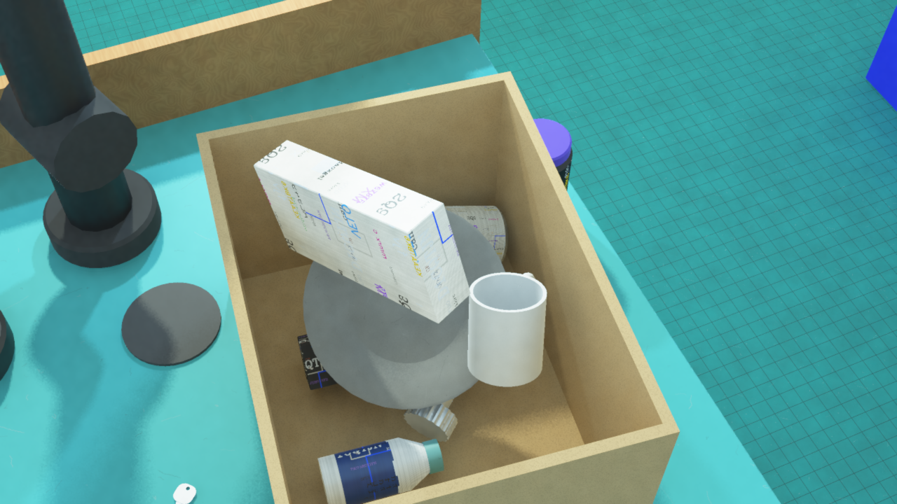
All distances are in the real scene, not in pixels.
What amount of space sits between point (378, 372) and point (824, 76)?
1.75m

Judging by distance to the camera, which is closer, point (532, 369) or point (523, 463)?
point (523, 463)

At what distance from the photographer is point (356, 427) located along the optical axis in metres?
1.06

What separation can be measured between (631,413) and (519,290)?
156mm

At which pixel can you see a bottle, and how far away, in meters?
(378, 470), 0.978 meters

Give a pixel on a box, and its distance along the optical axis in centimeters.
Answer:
[366, 229], 86.5 centimeters

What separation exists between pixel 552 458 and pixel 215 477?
37.6 centimetres

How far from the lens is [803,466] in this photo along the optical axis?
6.087 ft

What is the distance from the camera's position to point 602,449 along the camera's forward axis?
2.640 ft

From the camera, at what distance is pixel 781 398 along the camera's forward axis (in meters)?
1.94

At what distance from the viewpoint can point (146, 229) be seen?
1166 millimetres

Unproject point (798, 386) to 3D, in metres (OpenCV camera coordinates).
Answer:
(0.624, 0.240, 1.950)

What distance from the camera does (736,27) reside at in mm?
2525

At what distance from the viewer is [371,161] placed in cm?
107.3

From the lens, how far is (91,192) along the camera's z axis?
1109mm

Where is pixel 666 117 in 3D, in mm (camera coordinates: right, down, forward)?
(467, -288, 2348)

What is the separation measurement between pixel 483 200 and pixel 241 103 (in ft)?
1.14

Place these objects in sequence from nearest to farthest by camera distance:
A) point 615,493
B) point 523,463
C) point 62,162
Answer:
point 523,463 → point 615,493 → point 62,162

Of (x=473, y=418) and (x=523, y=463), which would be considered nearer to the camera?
(x=523, y=463)
